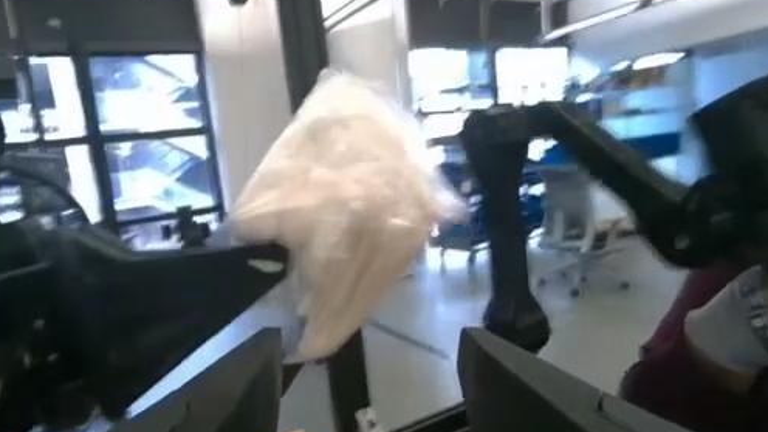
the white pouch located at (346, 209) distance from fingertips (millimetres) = 49
